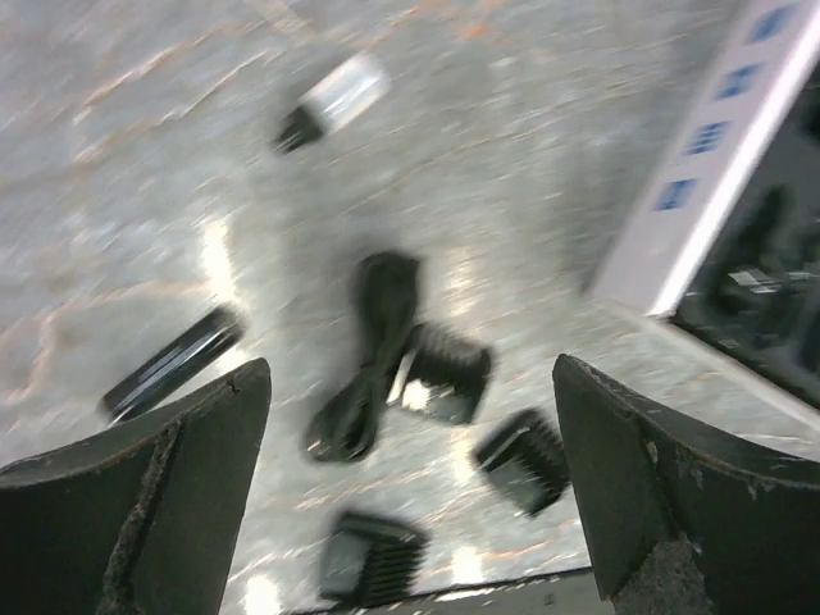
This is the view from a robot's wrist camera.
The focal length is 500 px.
(1) How far should I advance the hand so its fingertips are level with the black moulded tray near (750, 304)?
Solution: About 6.4 centimeters
(2) Estimate how far the black moulded tray near (750, 304) sits to the left or right of the gripper tips.
Solution: Right: 15.2 centimeters
